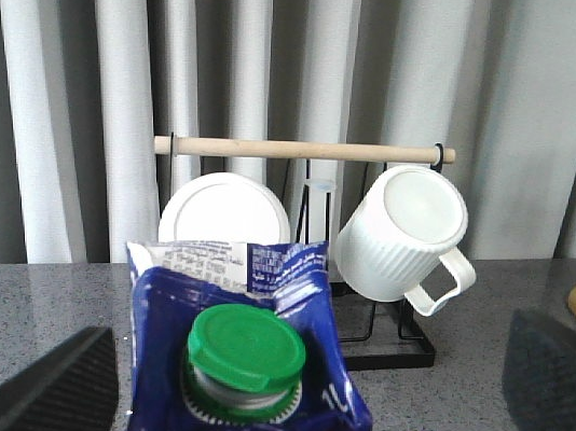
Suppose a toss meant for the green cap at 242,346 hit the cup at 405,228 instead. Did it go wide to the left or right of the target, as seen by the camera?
right
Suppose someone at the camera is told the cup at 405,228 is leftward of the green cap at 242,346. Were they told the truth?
no
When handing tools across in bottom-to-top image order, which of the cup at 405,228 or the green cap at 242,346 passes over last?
the cup
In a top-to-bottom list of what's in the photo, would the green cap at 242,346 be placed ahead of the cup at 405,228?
no
